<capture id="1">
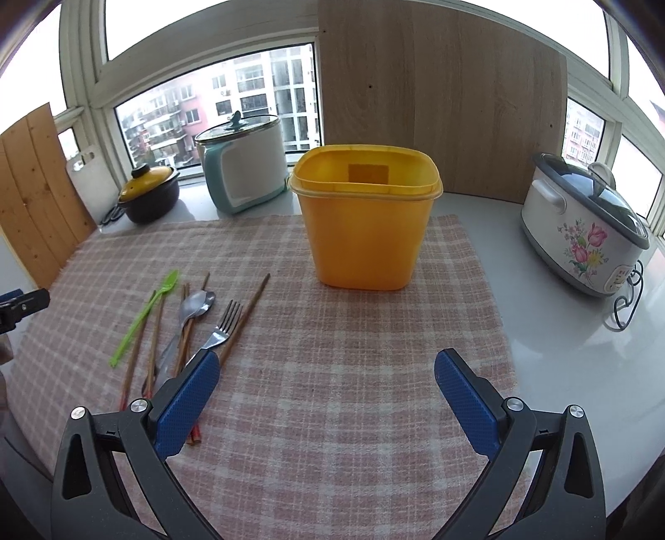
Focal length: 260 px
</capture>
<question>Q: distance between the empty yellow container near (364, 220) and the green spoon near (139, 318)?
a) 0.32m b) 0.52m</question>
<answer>a)</answer>
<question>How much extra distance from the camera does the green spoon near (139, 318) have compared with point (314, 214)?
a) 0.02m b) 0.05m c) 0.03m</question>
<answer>b)</answer>
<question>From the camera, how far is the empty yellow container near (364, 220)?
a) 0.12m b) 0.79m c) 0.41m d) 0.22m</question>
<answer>d)</answer>
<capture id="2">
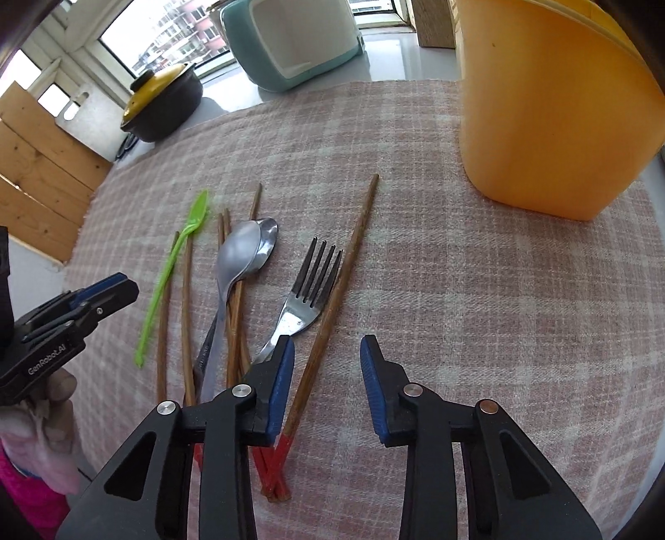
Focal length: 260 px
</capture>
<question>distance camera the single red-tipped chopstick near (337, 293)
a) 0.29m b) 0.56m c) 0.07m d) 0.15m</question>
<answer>d)</answer>
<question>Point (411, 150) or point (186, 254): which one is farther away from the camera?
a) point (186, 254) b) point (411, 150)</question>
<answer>a)</answer>
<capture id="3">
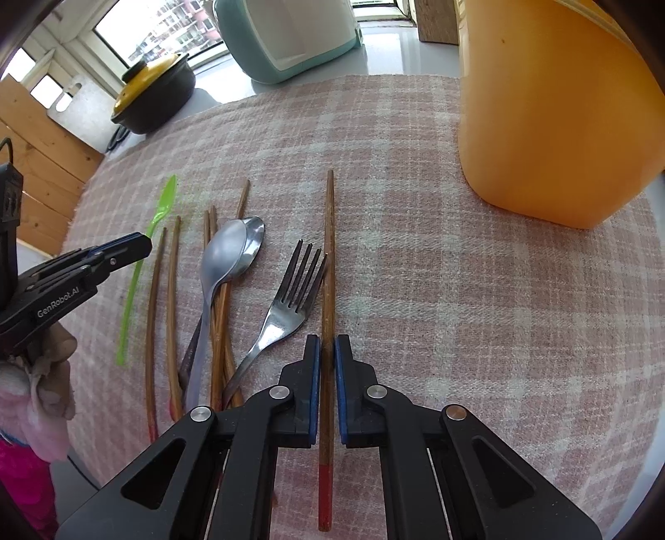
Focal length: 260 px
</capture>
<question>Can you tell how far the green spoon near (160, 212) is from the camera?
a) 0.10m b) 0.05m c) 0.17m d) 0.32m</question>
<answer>c)</answer>
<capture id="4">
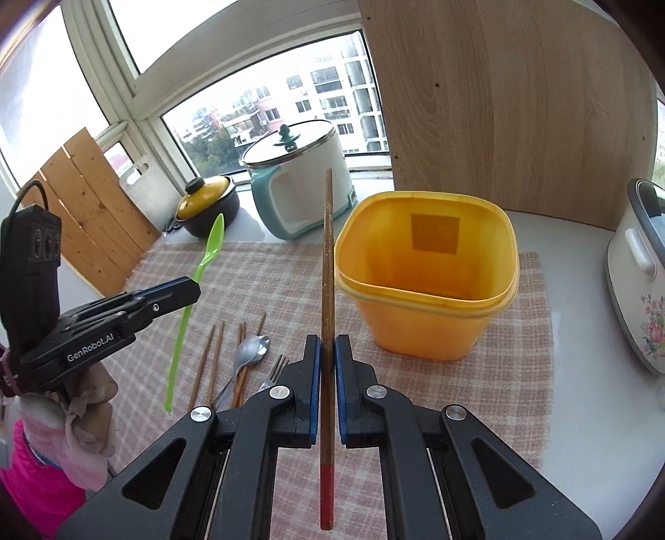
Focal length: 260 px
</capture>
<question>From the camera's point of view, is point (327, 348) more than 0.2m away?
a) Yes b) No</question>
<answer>b)</answer>
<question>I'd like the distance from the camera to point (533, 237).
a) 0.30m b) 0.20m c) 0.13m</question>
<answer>a)</answer>
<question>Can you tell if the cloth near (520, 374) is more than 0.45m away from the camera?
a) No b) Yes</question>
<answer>a)</answer>
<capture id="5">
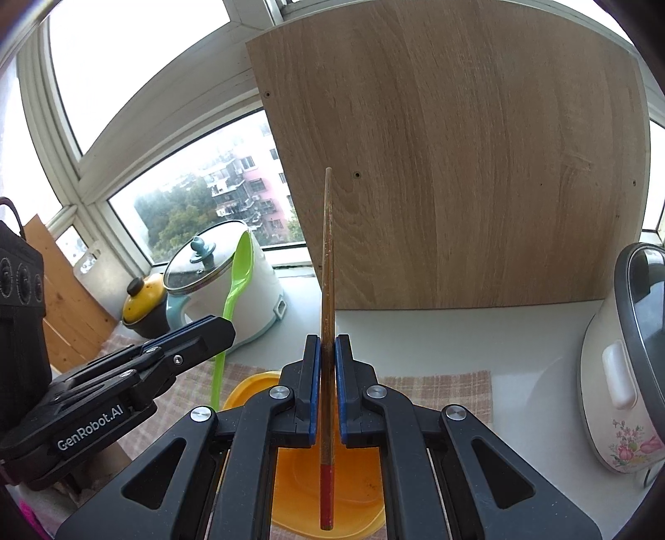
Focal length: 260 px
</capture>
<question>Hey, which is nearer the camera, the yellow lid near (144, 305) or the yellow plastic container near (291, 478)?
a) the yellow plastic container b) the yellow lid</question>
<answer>a)</answer>
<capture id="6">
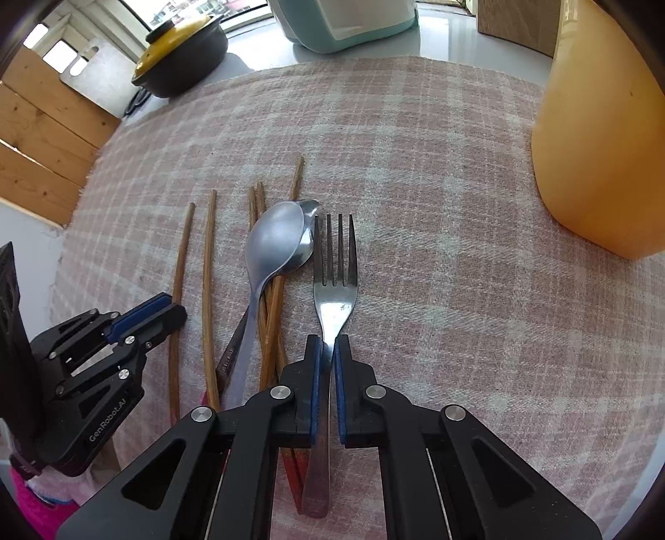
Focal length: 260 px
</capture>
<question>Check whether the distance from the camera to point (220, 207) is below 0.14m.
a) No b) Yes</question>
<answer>a)</answer>
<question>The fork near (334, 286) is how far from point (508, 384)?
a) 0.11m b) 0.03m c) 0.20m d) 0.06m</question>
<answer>a)</answer>
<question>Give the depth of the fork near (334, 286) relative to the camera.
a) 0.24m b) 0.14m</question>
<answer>b)</answer>
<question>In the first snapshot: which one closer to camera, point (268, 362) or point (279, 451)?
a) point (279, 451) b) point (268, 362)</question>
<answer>a)</answer>
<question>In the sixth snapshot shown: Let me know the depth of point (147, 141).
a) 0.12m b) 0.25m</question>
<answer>b)</answer>
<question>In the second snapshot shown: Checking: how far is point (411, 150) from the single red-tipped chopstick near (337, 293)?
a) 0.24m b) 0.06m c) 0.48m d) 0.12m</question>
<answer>d)</answer>
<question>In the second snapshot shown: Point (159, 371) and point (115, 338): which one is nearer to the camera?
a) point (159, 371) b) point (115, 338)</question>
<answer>a)</answer>
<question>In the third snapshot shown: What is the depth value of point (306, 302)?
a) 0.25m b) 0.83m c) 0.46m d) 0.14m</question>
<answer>d)</answer>
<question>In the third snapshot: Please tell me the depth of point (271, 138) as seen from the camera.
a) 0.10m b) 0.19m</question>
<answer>b)</answer>
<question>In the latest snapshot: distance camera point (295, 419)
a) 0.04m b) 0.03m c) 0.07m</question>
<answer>c)</answer>
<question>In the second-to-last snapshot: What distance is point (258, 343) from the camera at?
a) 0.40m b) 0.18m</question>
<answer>a)</answer>
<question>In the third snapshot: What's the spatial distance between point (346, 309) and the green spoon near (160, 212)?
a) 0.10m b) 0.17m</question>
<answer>b)</answer>
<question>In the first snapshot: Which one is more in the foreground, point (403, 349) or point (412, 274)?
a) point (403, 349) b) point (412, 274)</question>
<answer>a)</answer>
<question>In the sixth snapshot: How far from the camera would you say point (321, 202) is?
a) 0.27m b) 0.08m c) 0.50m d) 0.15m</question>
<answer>d)</answer>
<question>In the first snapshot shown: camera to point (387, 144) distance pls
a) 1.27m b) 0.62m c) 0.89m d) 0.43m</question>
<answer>d)</answer>
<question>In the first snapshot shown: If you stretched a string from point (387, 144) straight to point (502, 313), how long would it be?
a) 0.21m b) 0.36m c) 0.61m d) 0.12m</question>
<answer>b)</answer>
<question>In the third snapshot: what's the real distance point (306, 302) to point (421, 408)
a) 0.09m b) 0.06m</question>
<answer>a)</answer>
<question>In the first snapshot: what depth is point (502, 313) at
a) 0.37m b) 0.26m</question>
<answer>b)</answer>
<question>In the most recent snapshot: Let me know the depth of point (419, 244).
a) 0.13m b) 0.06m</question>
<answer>a)</answer>
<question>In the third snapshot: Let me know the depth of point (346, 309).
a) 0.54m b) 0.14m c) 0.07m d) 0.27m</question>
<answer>b)</answer>
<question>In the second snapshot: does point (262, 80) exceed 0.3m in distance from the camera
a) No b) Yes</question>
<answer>a)</answer>
